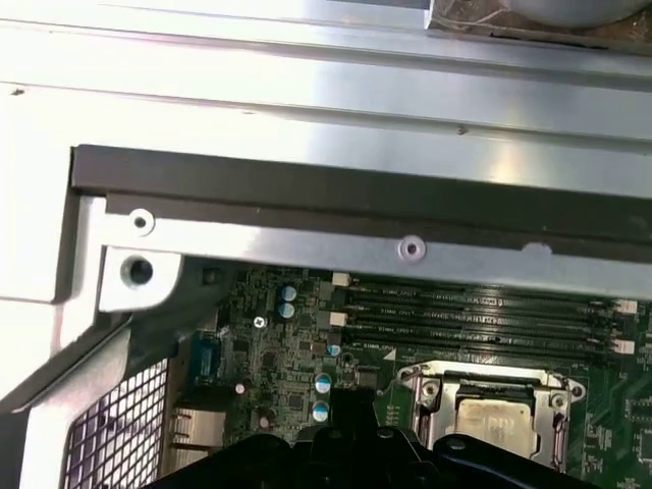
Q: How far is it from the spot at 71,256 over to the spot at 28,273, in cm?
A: 0.8 cm
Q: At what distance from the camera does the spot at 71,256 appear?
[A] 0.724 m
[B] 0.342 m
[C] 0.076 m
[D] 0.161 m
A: C
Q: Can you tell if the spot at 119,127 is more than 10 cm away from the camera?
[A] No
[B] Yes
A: B
